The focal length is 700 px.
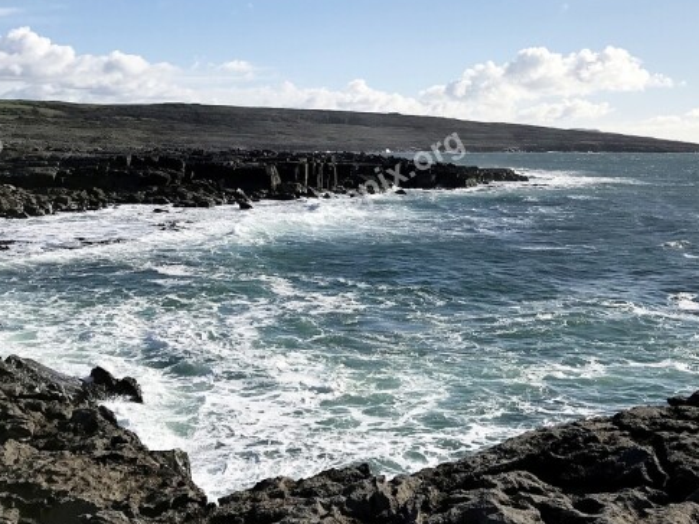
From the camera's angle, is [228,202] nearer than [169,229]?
No

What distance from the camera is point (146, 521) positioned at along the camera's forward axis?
960 centimetres

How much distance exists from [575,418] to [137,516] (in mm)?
9205

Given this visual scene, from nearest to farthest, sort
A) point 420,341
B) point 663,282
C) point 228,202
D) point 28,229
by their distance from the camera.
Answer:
point 420,341 → point 663,282 → point 28,229 → point 228,202

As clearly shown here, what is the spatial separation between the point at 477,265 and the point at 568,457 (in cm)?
2311

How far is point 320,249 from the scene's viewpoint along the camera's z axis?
119 feet

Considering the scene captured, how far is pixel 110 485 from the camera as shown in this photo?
10.7m

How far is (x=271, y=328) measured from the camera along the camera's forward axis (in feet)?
71.8

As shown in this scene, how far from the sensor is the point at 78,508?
965 cm

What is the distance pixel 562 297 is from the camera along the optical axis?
26.7 metres

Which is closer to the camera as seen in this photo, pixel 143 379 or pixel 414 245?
pixel 143 379

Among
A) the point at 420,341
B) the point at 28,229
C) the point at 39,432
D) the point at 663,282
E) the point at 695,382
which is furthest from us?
the point at 28,229

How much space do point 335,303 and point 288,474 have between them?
1283cm

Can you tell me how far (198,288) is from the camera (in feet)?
87.6

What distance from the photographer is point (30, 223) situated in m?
40.6

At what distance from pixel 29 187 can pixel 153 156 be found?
18.2m

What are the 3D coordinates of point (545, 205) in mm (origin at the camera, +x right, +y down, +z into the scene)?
(18179, -5262, 63444)

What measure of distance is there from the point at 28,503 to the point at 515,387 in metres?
10.9

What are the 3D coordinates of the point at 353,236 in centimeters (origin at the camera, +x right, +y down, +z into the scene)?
(32, -150, 4122)

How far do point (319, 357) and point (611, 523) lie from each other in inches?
471

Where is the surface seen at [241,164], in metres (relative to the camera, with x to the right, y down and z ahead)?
(-9.81, -9.01, 65.54)

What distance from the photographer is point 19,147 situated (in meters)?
74.2

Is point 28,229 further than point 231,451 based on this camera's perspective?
Yes
